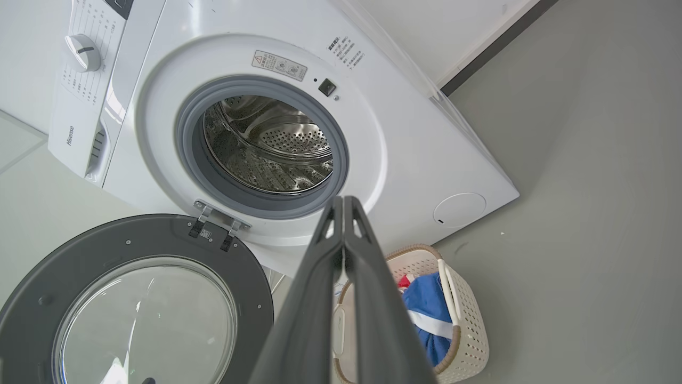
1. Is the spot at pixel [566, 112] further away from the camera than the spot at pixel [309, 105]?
yes
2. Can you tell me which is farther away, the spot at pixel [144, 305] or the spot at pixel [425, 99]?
spot at pixel [144, 305]
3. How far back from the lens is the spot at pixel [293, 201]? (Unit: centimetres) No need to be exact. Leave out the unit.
66
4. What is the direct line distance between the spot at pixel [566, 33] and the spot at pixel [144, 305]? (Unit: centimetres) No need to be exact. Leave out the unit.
123
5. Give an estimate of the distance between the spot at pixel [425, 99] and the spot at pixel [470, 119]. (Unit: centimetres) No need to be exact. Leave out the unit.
52
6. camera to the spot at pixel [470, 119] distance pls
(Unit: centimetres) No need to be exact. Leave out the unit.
84
